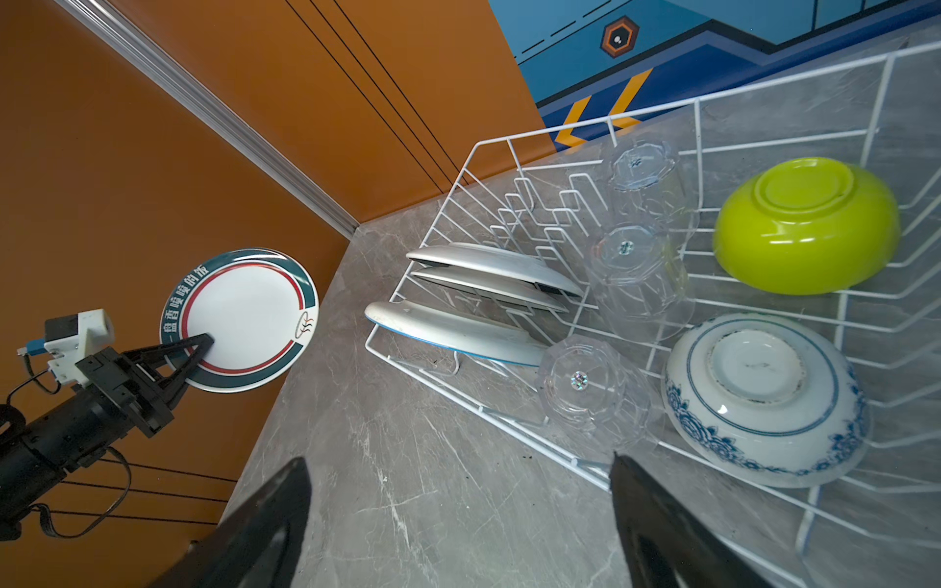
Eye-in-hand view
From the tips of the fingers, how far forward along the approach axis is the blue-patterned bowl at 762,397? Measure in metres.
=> 0.091 metres.
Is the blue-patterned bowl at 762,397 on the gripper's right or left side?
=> Right.
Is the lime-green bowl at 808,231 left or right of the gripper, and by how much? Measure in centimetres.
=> Right: 25.0 centimetres.
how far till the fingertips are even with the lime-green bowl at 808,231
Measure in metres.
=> 0.160 metres.
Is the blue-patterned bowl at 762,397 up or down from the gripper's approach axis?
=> Down.
